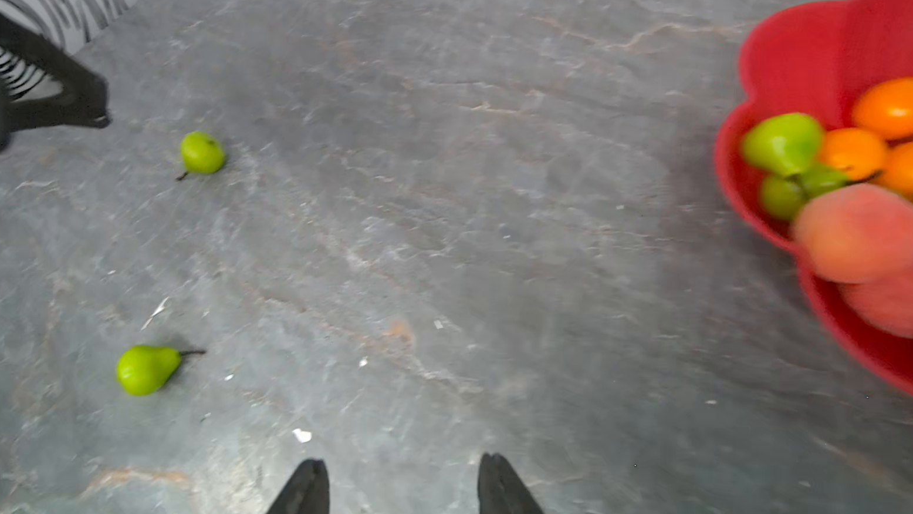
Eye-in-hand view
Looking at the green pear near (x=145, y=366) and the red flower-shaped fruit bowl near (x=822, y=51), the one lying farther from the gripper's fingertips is the red flower-shaped fruit bowl.
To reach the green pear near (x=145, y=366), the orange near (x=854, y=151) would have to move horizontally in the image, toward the left.
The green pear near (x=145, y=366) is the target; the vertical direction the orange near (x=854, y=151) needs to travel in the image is down.
